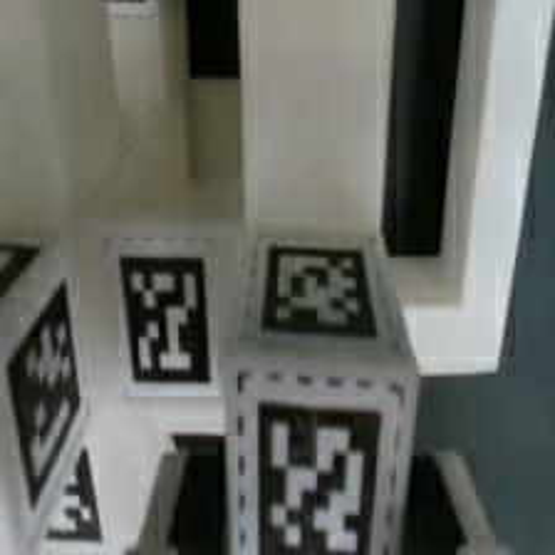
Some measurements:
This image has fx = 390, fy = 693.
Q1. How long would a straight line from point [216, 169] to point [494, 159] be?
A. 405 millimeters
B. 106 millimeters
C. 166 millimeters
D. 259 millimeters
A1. B. 106 millimeters

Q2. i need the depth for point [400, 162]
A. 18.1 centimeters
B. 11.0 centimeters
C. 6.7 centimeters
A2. A. 18.1 centimeters

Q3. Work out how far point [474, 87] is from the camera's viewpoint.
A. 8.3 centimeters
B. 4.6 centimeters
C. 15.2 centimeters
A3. C. 15.2 centimeters

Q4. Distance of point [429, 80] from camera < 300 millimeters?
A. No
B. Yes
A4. B. Yes

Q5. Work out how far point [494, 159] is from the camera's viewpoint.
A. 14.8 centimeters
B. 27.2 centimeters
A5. A. 14.8 centimeters

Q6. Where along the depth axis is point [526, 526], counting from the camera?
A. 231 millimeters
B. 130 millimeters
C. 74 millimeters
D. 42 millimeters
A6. A. 231 millimeters

